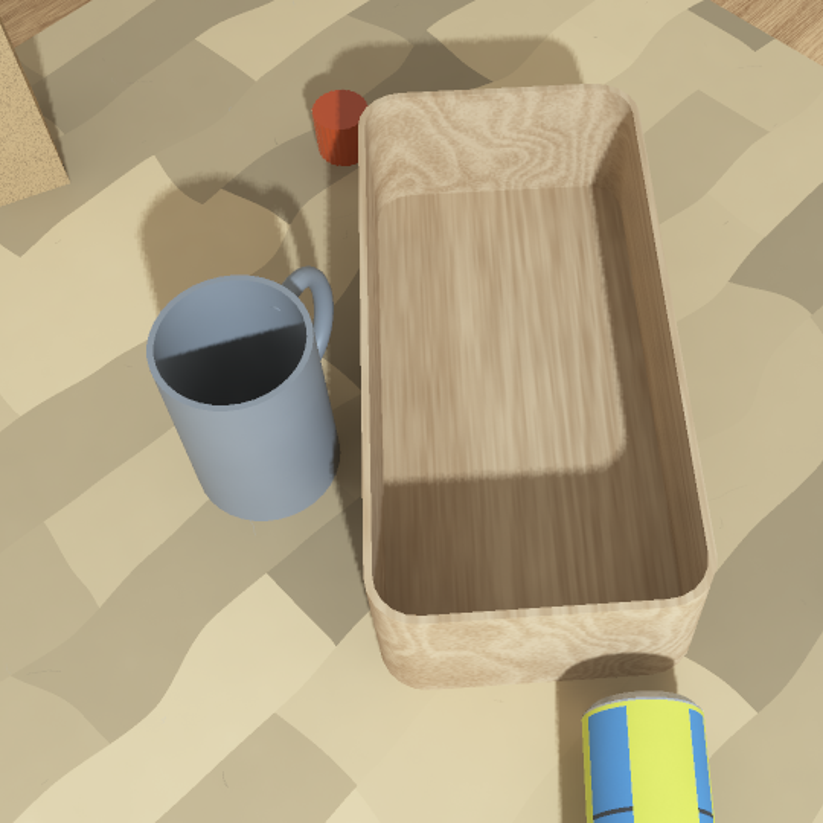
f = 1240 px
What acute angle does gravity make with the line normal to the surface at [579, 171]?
90°
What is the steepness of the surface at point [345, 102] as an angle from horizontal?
0°
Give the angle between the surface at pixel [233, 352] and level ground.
90°
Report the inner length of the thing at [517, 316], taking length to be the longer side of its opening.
11.6 inches
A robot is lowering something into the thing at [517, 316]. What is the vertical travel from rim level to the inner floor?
3.0 inches
